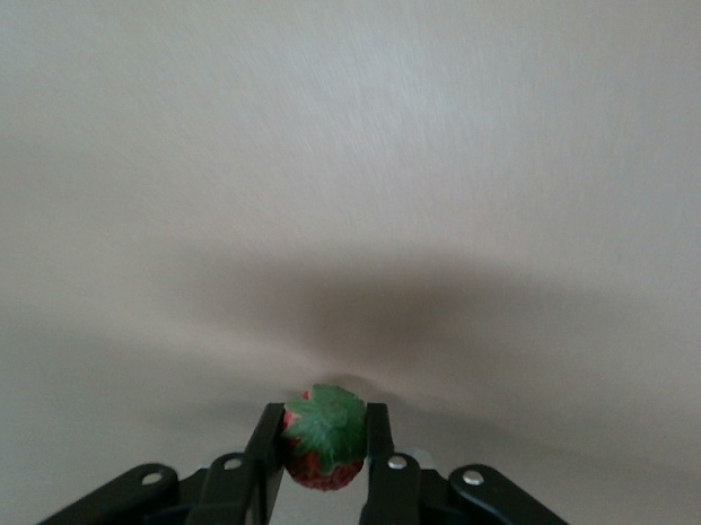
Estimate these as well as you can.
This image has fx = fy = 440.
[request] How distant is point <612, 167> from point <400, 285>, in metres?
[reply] 0.087
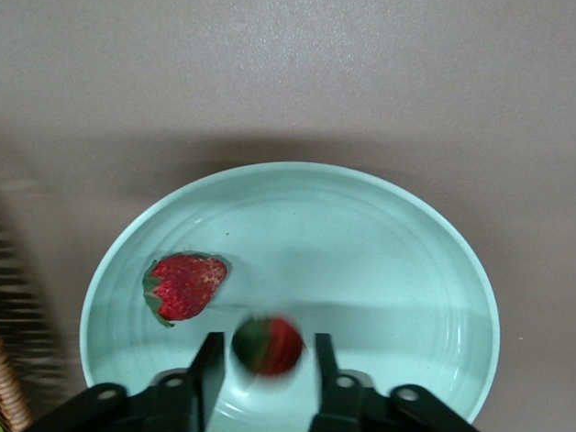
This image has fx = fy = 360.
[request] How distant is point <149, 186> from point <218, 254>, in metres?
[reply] 0.046
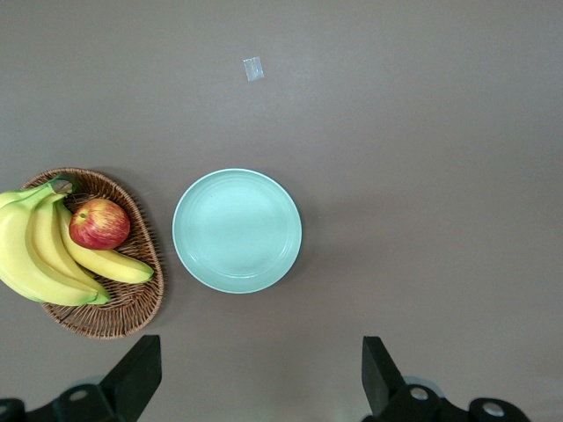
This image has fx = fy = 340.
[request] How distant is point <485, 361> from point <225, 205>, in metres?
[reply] 0.528
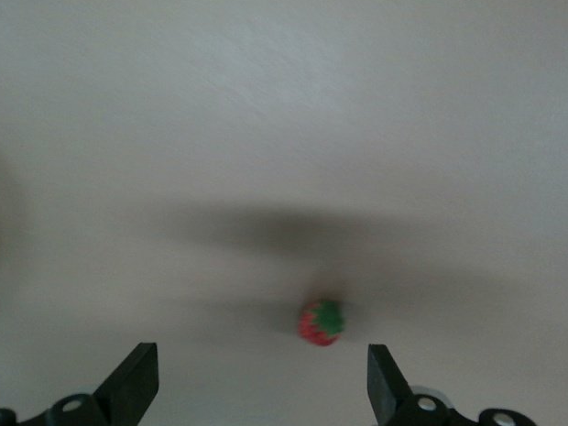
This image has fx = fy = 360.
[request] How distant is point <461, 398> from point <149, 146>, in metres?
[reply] 0.324
